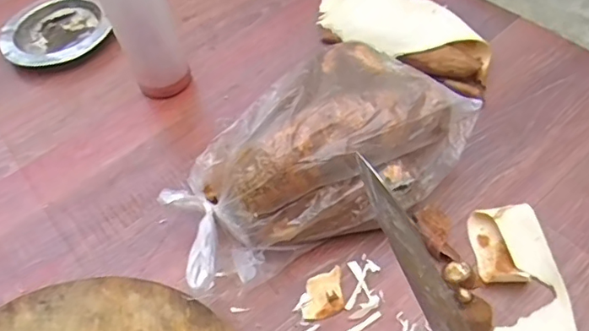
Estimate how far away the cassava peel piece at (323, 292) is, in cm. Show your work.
Endpoints: (339, 266), (303, 318)
Physical size ≈ 4.3 cm
Apparent size = sqrt((339 - 303)^2 + (318 - 266)^2) = 63 px
Focal length ≈ 530 px
Depth = focal length * physical size / apparent size = 530 * 4.3 / 63 = 36.2 cm
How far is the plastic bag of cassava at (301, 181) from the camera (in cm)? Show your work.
Endpoints: (187, 285), (478, 99)
Physical size ≈ 23.9 cm
Apparent size = sqrt((478 - 187)^2 + (285 - 99)^2) = 345 px
Depth = focal length * physical size / apparent size = 530 * 23.9 / 345 = 36.7 cm
